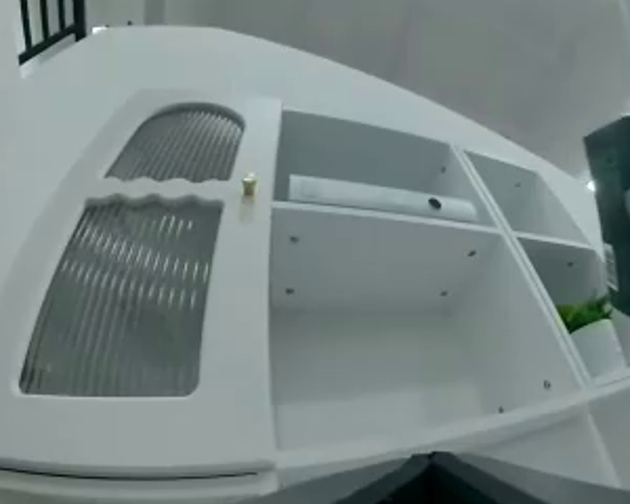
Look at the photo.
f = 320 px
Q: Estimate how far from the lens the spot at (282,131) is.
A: Depth: 68.4 cm.
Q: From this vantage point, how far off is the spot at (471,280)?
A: The camera is 56.8 cm from the spot at (471,280).
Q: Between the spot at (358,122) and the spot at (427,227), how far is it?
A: It's about 32.3 cm.
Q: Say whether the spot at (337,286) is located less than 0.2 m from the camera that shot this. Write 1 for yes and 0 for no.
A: 0
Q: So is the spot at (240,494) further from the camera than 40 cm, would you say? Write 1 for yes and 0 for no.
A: 0
